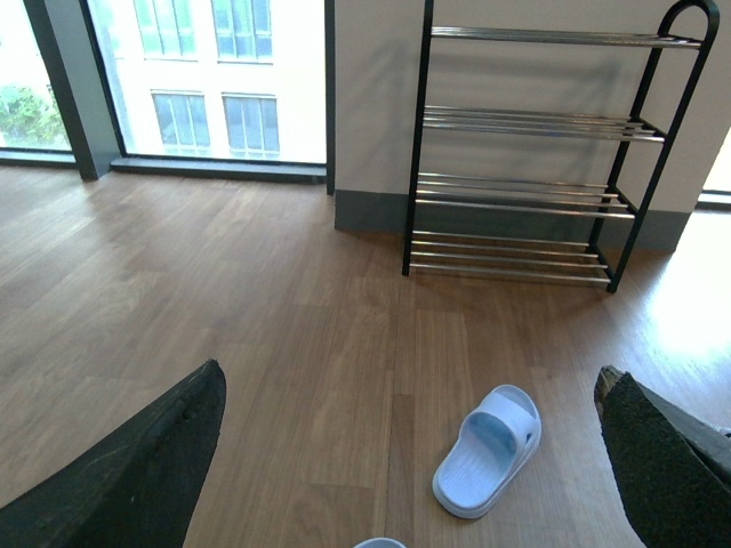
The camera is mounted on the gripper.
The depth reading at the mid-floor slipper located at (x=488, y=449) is 639mm.
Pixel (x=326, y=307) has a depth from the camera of 975mm.
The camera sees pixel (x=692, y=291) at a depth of 1023mm.
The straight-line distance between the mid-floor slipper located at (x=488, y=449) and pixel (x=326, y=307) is 459mm.
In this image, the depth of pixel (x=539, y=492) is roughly 637mm.
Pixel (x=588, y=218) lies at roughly 1174mm from the camera.
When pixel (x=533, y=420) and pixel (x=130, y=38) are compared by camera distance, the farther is pixel (x=130, y=38).
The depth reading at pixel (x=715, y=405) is 760mm.
